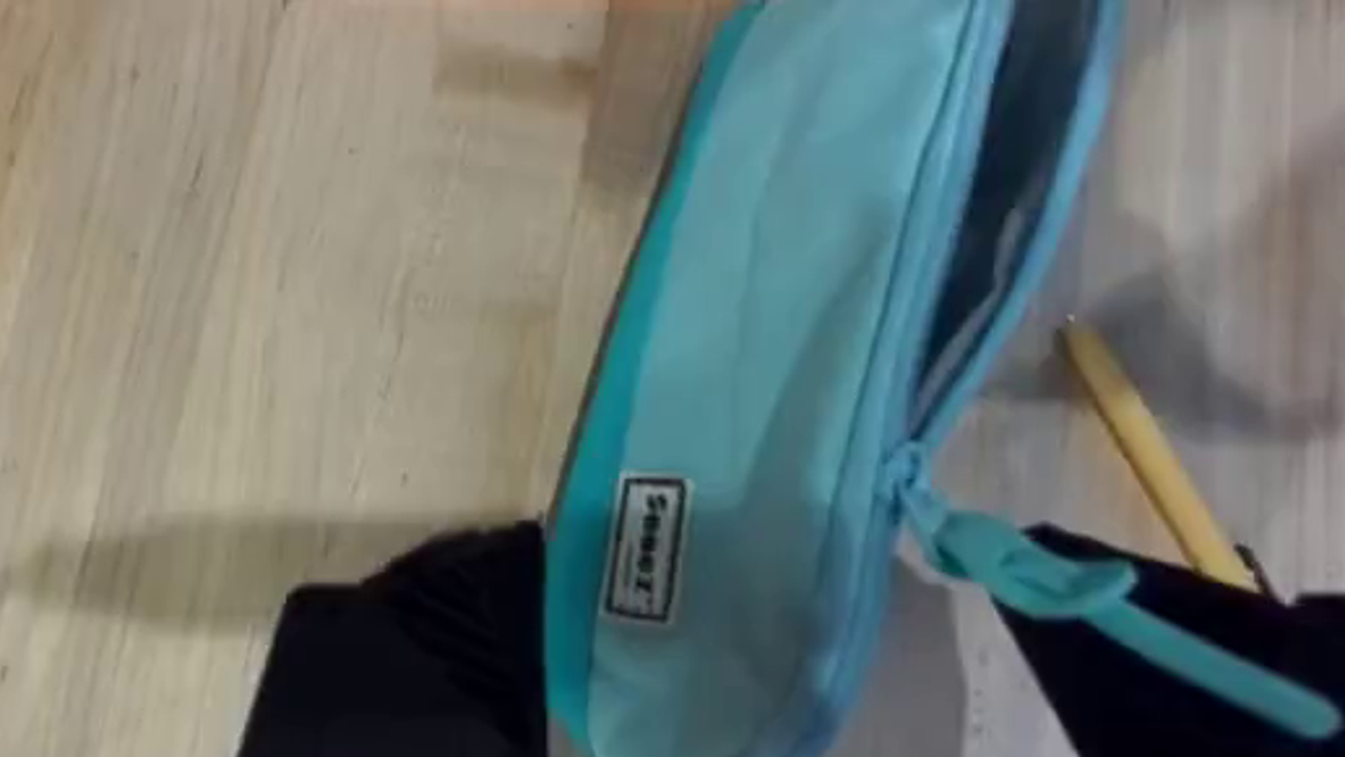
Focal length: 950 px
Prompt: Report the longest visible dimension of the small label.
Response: 3.3 centimeters.

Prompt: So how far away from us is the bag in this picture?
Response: 19.1 centimeters.

